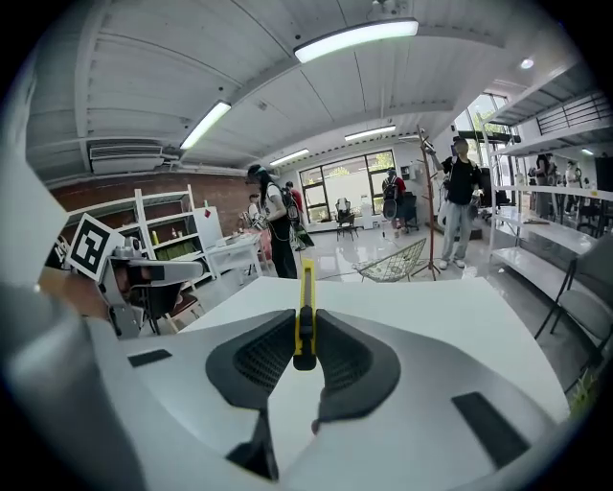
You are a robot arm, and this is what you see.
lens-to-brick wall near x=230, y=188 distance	3.87 meters
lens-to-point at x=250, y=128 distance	2.40 meters
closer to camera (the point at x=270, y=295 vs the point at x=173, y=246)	The point at x=270, y=295
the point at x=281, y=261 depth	1.76 meters
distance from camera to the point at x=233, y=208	3.97 meters
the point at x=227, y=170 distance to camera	3.44 meters
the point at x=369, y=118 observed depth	2.34 meters
